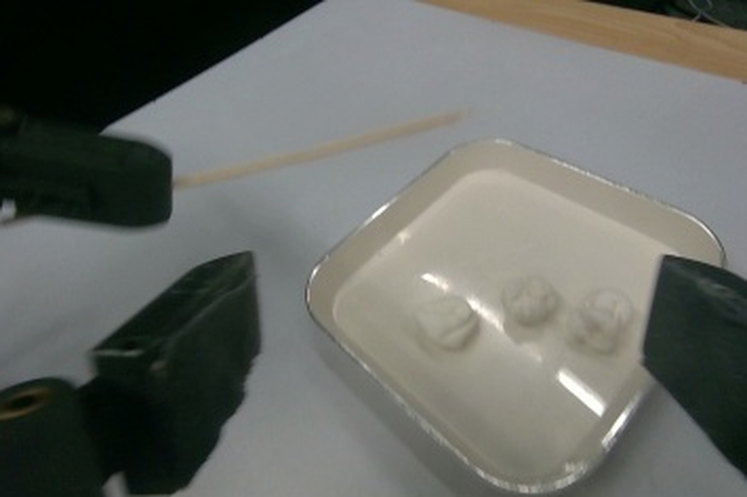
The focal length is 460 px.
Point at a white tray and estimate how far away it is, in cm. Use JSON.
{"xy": [522, 394], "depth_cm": 18.9}
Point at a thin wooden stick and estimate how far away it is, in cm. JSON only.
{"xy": [211, 175], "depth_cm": 33.3}
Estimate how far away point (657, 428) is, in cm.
17.3
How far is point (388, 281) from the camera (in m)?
0.240
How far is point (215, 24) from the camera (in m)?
0.538
